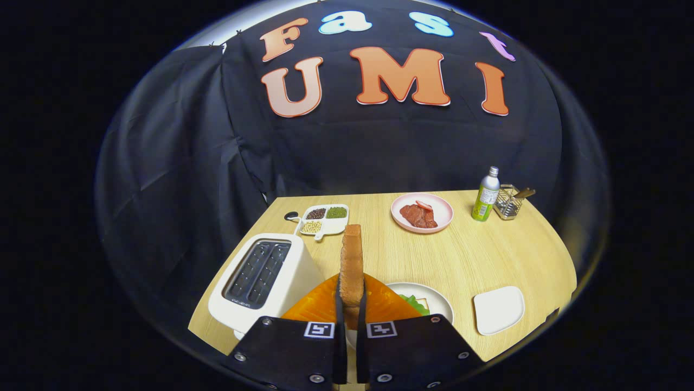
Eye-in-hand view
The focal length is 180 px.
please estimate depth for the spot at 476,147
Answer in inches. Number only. 23.2
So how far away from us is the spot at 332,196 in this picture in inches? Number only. 28.9
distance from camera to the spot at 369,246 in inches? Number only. 18.1
